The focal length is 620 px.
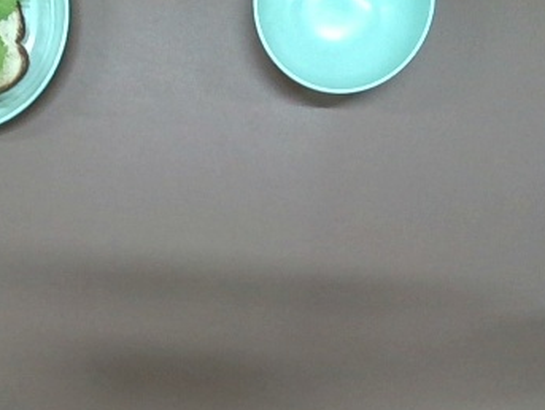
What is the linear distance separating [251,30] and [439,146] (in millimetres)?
190

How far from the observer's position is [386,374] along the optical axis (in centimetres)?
57.6

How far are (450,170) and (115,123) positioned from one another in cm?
29.5

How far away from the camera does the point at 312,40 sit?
532mm

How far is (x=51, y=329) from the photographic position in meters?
0.537

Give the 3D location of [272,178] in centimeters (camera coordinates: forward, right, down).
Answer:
(54.9, -0.2, -2.2)

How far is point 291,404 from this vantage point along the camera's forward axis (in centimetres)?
56.8

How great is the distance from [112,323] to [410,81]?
33.6 cm

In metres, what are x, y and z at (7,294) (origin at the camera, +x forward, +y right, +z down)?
(0.530, -0.241, 0.081)

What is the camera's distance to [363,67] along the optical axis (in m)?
0.526

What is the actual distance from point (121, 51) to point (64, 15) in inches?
2.13

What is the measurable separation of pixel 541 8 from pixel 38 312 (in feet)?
1.657

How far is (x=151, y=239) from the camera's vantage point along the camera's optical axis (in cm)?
54.1

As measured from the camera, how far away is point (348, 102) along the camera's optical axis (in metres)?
0.551

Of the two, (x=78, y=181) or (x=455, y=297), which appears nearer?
(x=78, y=181)

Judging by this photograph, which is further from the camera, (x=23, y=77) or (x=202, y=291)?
(x=202, y=291)

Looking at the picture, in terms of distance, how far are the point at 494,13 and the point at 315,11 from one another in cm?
15.2

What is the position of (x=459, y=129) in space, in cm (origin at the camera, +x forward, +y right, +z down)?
(56.4, 15.9, -6.3)

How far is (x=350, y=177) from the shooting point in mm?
557

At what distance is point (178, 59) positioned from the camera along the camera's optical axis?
53.2cm
